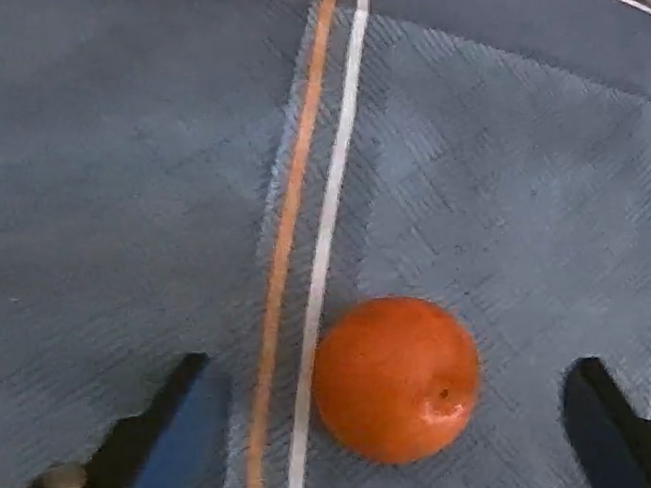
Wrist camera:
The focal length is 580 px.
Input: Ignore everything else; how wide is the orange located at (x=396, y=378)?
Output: About 0.035 meters
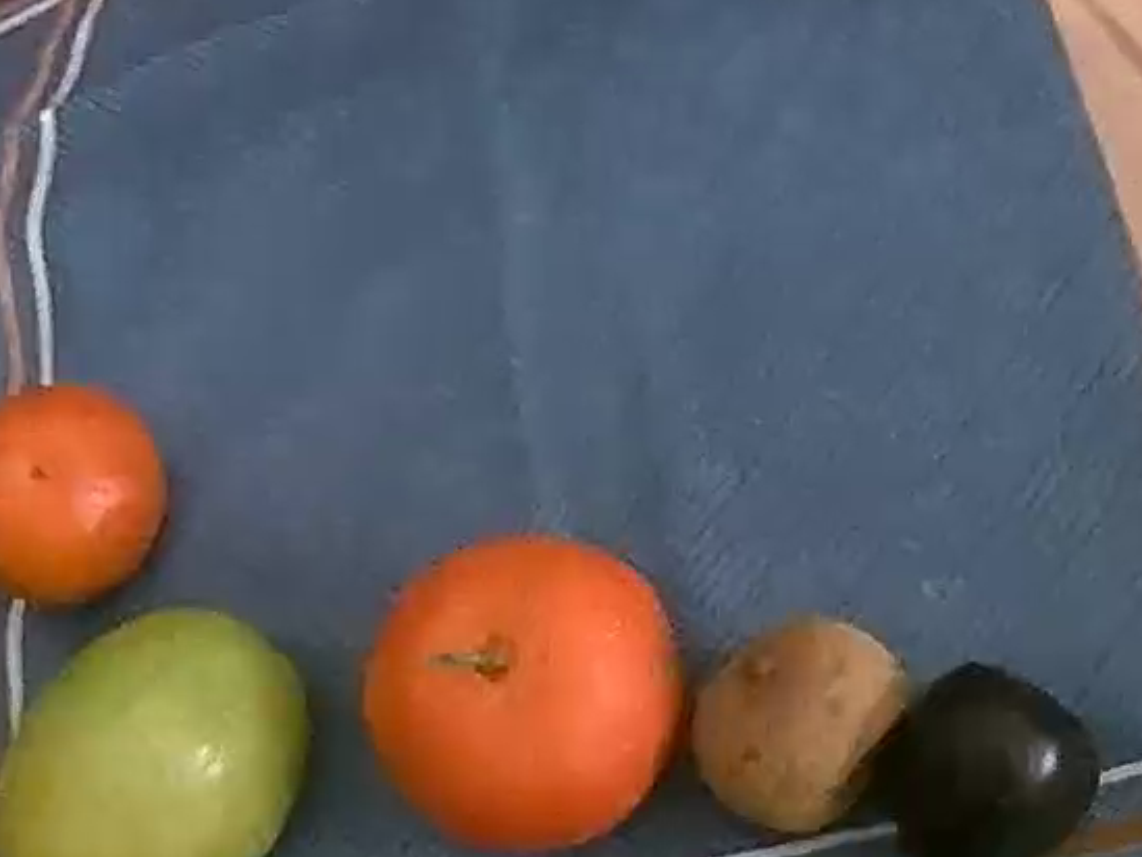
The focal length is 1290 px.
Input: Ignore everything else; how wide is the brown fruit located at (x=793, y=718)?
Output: About 0.021 meters
